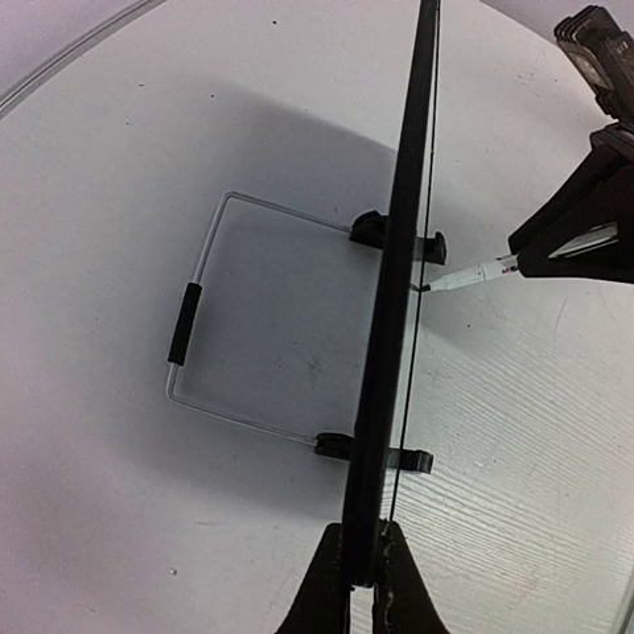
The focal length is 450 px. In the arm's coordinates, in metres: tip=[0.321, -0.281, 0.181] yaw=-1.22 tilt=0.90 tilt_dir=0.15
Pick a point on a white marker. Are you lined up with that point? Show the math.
White marker: pixel (505, 264)
Spot straight below the gripper: (299, 515)
Offset right in the image ≈ 0.091 m
Offset up in the image ≈ 0.122 m
Image right, in the arm's axes = (cos(yaw), sin(yaw)) = (cos(-1.22), sin(-1.22)) = (0.344, -0.939)
Image up, in the arm's axes = (-sin(yaw), cos(yaw)) = (0.939, 0.344)
Move = offset right * image right + offset up * image up = 0.091 * (0.344, -0.939) + 0.122 * (0.939, 0.344) = (0.146, -0.043) m
Target = tip + move = (0.321, -0.281) + (0.146, -0.043) = (0.467, -0.324) m
Distance to move = sqrt(0.146^2 + (-0.043)^2) = 0.152 m
Lined up (within 0.02 m)? 0.152 >= 0.02, so no
